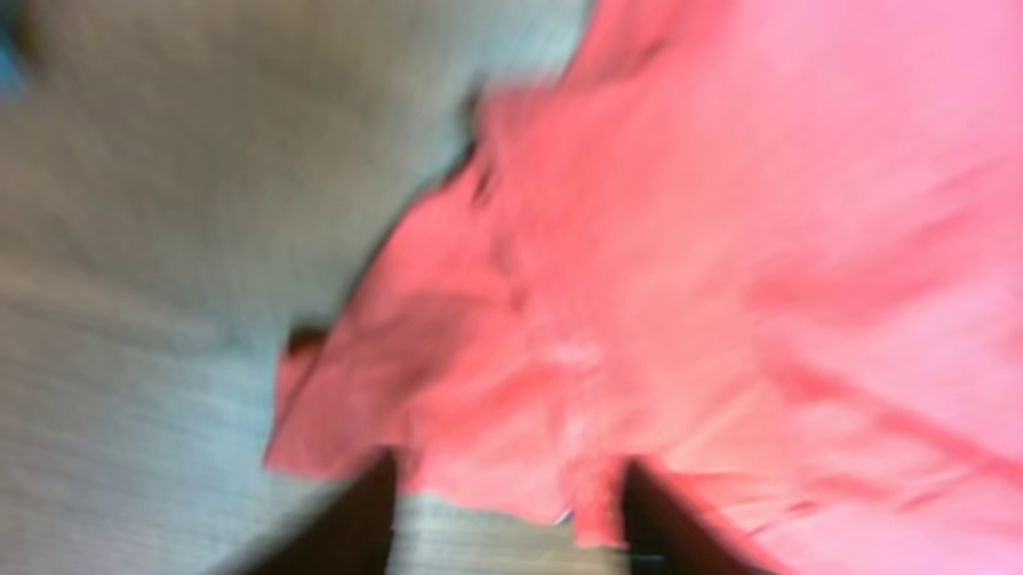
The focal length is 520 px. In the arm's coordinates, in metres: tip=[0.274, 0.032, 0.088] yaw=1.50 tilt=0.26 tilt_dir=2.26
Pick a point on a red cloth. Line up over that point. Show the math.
Red cloth: at (768, 240)
Going straight down, the gripper lands at: (459, 308)
Error right in the picture ≈ 0.125 m
Error up in the picture ≈ 0.022 m
Picture right, in the arm's axes = (cos(yaw), sin(yaw)) = (cos(1.50), sin(1.50)) = (0.071, 0.997)
Picture up, in the arm's axes = (-sin(yaw), cos(yaw)) = (-0.997, 0.071)
Move = error right × picture right + error up × picture up = 0.125 × (0.071, 0.997) + 0.022 × (-0.997, 0.071) = (-0.013, 0.126) m
Goal = tip + move = (0.274, 0.032) + (-0.013, 0.126) = (0.261, 0.158) m
Distance to move = √((-0.013)² + 0.126²) = 0.127 m
Lined up to begin with (within 0.02 m)? 0.127 ≥ 0.02, so no
